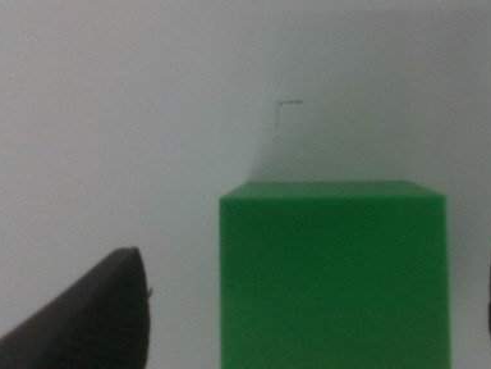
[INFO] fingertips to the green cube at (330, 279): 0.7 inches
